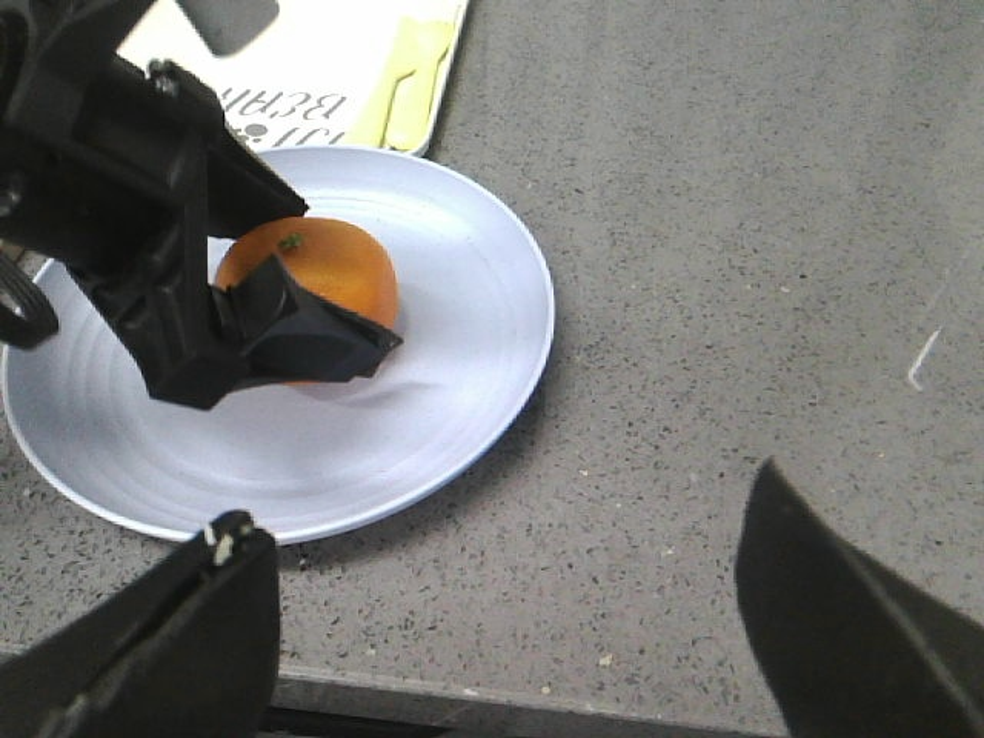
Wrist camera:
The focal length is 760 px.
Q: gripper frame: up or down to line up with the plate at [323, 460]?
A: down
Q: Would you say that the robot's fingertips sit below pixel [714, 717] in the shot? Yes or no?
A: no
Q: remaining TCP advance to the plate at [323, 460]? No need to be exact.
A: 7 inches
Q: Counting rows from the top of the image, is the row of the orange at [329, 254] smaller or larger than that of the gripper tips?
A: smaller
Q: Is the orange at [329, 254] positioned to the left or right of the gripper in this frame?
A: left
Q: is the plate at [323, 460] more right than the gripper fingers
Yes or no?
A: no
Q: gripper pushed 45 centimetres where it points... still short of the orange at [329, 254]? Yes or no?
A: no
